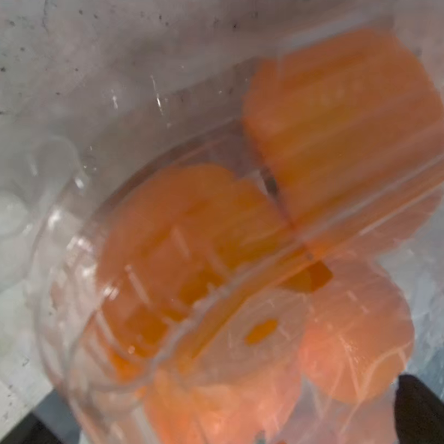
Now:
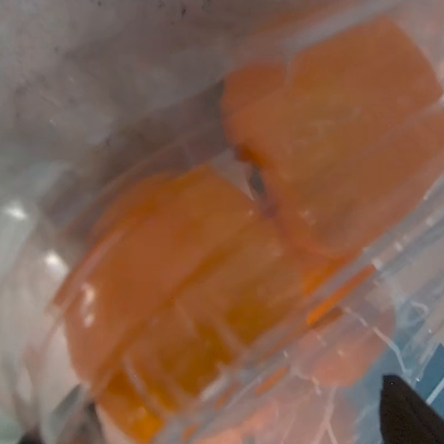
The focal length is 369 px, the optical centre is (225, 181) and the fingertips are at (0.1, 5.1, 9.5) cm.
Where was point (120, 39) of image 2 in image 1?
[182, 52]
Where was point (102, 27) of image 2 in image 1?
[168, 43]
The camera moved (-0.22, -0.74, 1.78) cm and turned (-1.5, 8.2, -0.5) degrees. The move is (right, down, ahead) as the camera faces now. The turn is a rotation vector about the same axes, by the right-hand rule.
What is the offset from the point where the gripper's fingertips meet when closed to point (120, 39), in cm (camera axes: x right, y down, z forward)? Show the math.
Same point in image 1: (182, 52)
Lens distortion: small
Without the rotation = (182, 52) rotated by (1.5, -8.2, 0.5) degrees = (128, 37)
Disparity in x = 128 - 120 = 8 px, too small to triangulate
Depth by eye: about 11.0 cm
Right of the camera: about -3.1 cm
Down from the camera: about -4.0 cm
Offset = (right, down, depth) - fingertips = (-3.1, -4.0, 11.0) - (0.1, 5.1, 9.5) = (-3.2, -9.1, 1.5) cm
Between the fingers? no
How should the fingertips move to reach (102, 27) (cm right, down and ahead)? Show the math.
Same point in image 1: (168, 43)
Lens distortion: small
Without the rotation = (168, 43) rotated by (1.5, -8.2, 0.5) degrees = (113, 26)
Disparity in x = 113 - 102 = 11 px
Pixels from centre = 113 - 225 = -112 px
Depth = (focal length * move right - pixels from centre * move ahead) / disparity = (369 * (-0.22) - (-112) * 1.78) / 11 = (-81.18 - (-199.36)) / 11 = 118.18 / 11 = 10.7 cm
Right of the camera: about -3.6 cm
Down from the camera: about -4.2 cm
Offset = (right, down, depth) - fingertips = (-3.6, -4.2, 10.7) - (0.1, 5.1, 9.5) = (-3.7, -9.3, 1.2) cm
Between the fingers? no
